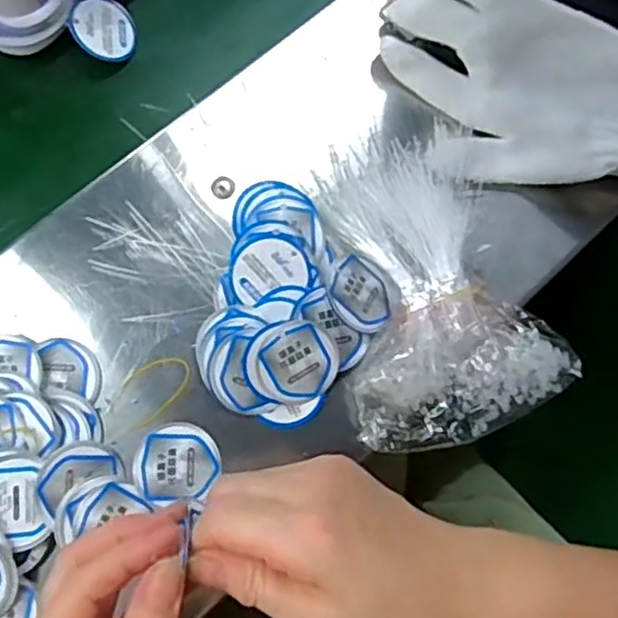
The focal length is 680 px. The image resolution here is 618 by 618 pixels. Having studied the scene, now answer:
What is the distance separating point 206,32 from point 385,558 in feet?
1.249

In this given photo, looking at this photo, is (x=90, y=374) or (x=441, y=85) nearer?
(x=90, y=374)

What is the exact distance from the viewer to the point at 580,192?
0.480 metres

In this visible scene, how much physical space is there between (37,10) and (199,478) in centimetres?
31.3

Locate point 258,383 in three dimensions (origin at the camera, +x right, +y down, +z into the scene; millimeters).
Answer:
(-30, 42, 390)

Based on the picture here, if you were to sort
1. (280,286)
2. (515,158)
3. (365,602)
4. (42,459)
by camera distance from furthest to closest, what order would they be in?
1. (515,158)
2. (280,286)
3. (42,459)
4. (365,602)

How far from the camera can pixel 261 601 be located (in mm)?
277

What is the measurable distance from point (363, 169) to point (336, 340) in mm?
116

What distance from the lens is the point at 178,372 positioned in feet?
1.335

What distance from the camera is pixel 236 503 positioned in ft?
0.915

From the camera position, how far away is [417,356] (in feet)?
1.320

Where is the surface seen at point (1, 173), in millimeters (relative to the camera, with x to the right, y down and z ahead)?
(-208, -91, 433)

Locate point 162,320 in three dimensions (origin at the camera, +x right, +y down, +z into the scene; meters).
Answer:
(-0.090, 0.007, 0.407)

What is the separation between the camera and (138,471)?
0.378m

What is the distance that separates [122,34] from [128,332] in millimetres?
215

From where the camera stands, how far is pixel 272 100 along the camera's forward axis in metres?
0.443

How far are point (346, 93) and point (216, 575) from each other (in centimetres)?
31.8

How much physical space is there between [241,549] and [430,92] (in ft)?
1.054

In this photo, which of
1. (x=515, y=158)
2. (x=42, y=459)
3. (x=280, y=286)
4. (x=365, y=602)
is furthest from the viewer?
(x=515, y=158)

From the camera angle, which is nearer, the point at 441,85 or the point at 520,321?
the point at 520,321

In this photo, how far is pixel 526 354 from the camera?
41.0cm

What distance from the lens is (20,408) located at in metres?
0.369

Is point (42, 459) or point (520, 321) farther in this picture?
point (520, 321)
